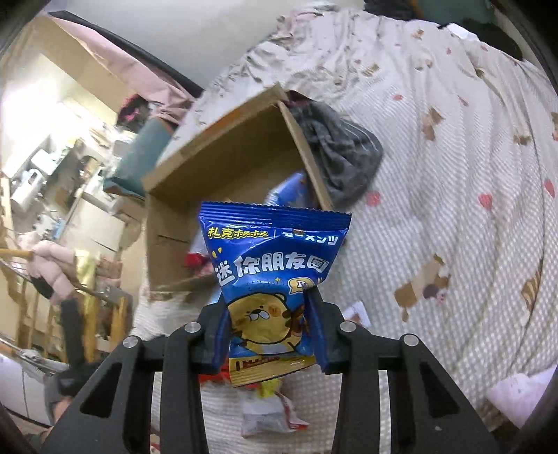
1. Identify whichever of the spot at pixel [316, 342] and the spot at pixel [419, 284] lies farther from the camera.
the spot at pixel [419, 284]
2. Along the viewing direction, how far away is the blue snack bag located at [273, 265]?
approx. 3.9 inches
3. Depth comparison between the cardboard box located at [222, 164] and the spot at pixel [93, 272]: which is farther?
the spot at pixel [93, 272]
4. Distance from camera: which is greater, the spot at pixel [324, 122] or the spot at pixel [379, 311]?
the spot at pixel [324, 122]
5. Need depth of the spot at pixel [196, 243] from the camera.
approx. 14.0 inches
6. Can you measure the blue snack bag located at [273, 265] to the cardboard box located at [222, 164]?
approx. 11.1 inches
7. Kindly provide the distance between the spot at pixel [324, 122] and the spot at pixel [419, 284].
approx. 10.6 inches
